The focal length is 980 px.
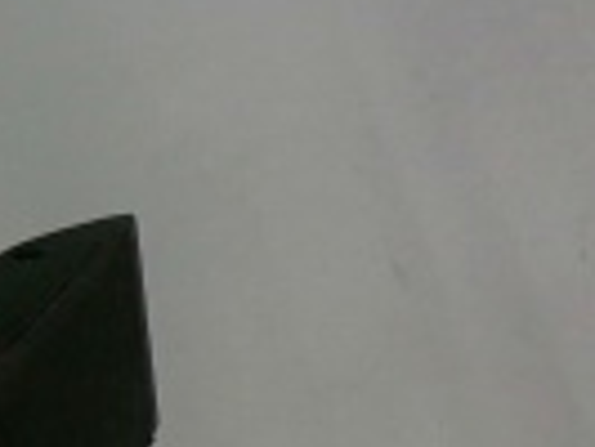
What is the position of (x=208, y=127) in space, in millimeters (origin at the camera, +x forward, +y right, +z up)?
(294, -25, 28)

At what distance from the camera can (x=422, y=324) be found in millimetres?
275

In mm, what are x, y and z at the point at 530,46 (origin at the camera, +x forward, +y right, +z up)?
(283, 70, 53)

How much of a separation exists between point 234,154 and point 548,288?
0.10 metres

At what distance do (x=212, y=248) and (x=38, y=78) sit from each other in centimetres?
7.4

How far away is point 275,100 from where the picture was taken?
11.50 inches

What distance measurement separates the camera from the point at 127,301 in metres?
0.10

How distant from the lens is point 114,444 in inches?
3.67

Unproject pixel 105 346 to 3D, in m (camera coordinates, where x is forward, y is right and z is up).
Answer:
(0.092, -0.017, -0.011)

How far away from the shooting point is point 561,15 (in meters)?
0.28

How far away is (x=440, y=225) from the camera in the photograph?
27.8 cm

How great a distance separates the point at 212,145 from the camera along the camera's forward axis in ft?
0.96

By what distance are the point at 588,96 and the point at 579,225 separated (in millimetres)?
39

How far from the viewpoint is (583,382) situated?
10.43 inches

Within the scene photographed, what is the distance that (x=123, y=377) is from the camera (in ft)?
0.31

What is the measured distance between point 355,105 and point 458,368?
8.3cm

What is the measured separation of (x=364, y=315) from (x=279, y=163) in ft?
0.17

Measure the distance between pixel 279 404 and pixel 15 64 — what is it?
0.418 ft
